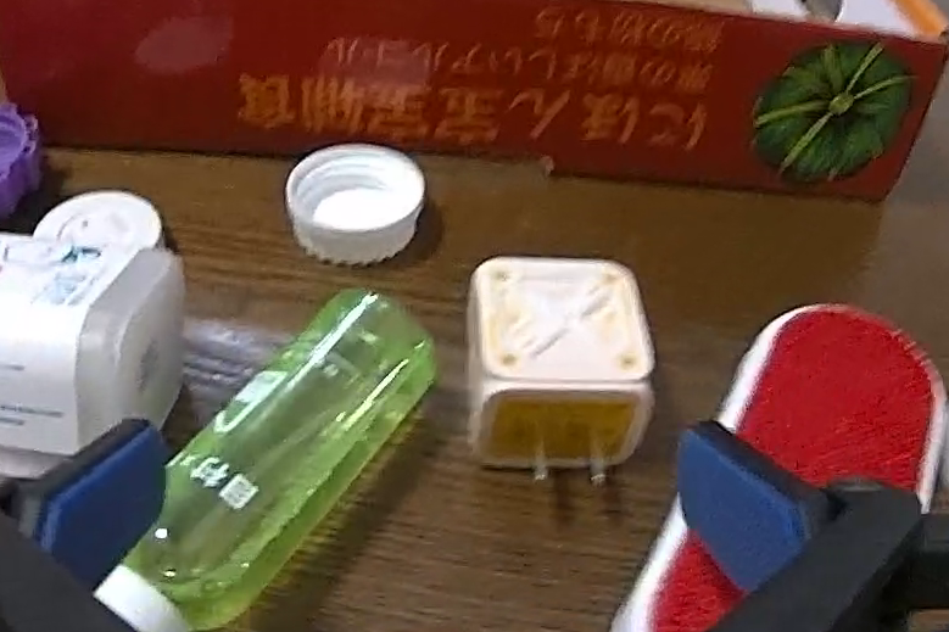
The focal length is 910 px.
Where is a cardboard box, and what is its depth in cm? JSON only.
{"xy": [590, 1], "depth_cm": 26.6}
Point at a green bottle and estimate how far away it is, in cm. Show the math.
Pixel: (305, 425)
Edge pixels: (212, 421), (324, 514)
Span in the image = √((324 - 212)² + (514 - 421)²) = 146 px
Physical span ≈ 3.1 cm
Distance = focal length · physical span / span in the image = 910 · 3.1 / 146 = 19.3 cm
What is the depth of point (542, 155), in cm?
30.6
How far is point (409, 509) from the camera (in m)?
0.207
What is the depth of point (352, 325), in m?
0.212
